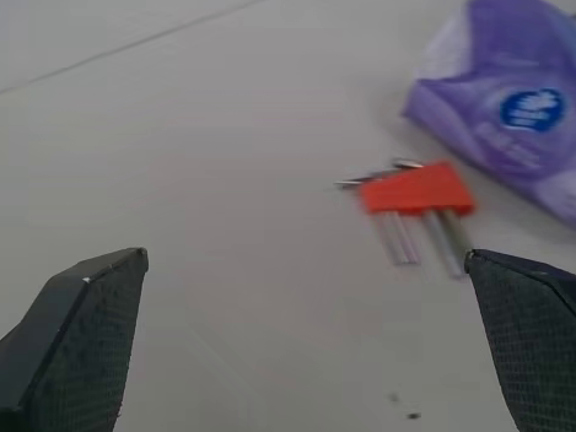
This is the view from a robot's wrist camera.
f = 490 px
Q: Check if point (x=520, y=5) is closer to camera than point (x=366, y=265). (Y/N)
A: N.
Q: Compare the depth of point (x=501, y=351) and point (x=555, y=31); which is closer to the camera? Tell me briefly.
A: Of point (x=501, y=351) and point (x=555, y=31), the camera is closer to point (x=501, y=351).
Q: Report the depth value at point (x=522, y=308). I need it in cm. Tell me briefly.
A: The estimated depth of point (x=522, y=308) from the camera is 8.4 cm.
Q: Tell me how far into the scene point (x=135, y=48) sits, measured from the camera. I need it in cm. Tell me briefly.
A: From where the picture was taken, point (x=135, y=48) is about 29.9 cm away.
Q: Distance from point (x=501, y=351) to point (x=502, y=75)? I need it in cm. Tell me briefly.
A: Point (x=501, y=351) lies at a distance from point (x=502, y=75) of about 19.1 cm.
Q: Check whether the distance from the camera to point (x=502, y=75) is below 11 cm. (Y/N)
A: N.
